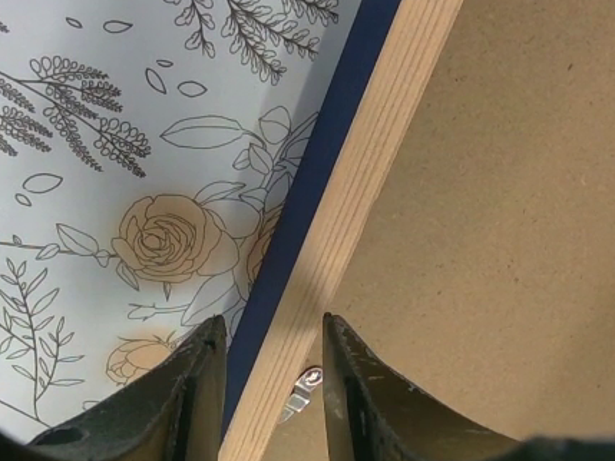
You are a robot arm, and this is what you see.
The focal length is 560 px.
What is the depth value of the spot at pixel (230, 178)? Looks like 14.8 centimeters.
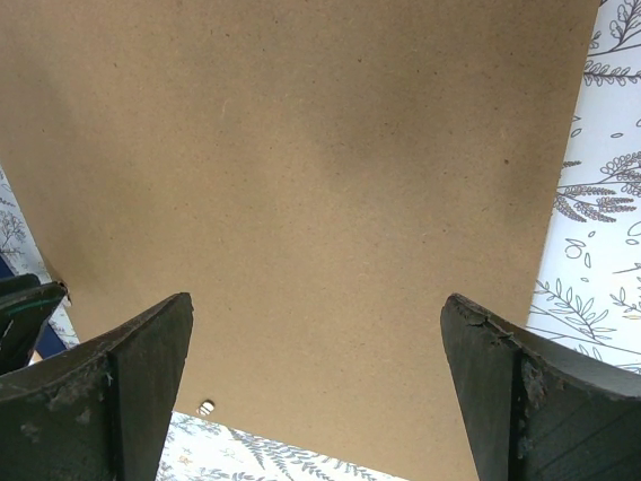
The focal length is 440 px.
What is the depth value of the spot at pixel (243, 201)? Looks like 21.9 centimeters.
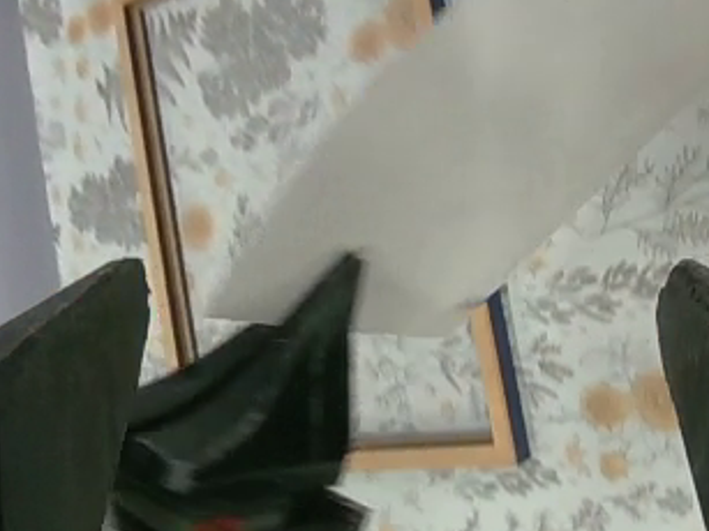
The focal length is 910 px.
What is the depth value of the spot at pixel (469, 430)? Looks like 64.8 centimeters.
